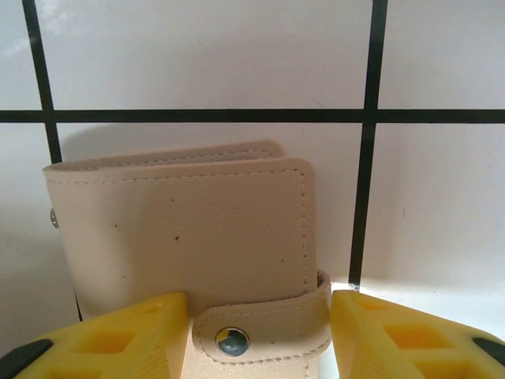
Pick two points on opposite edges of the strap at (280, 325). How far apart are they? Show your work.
Actual span ≈ 3.7 cm
Opposite edges: (203, 352), (327, 310)
Span in pixels = √((327 − 203)² + (352 − 310)²) = 131 px
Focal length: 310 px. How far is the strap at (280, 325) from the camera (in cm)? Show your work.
Depth = focal length × actual span ÷ span in pixels = 310 × 3.7 ÷ 131 = 8.8 cm
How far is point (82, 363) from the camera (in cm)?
5.8
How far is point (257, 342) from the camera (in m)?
0.09
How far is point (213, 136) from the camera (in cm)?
9.6
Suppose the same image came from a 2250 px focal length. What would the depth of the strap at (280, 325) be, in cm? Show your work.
Depth = focal length × actual span ÷ span in pixels = 2250 × 3.7 ÷ 131 = 63.5 cm
